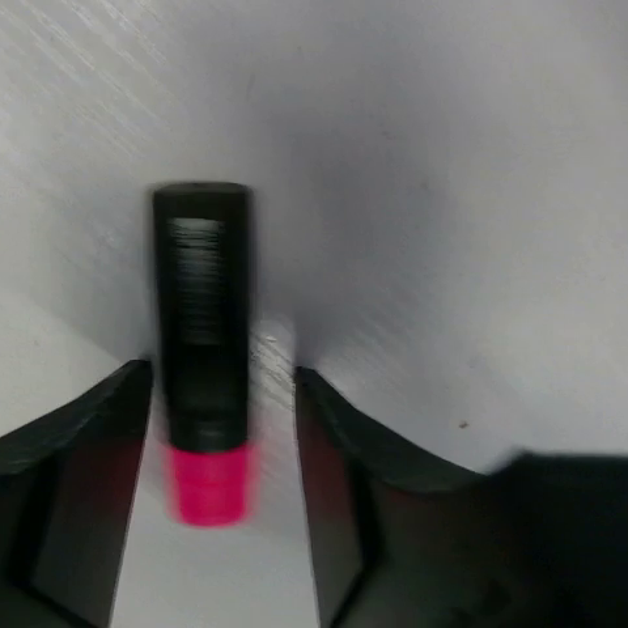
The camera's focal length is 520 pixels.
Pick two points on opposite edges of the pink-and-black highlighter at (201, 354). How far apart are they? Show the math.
Physical size ≈ 2.2 cm
Endpoints: (161, 354), (247, 354)
Apparent size = 247 - 161 = 86 px
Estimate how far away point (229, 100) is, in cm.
11.4
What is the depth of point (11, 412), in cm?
16.0
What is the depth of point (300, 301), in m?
0.138
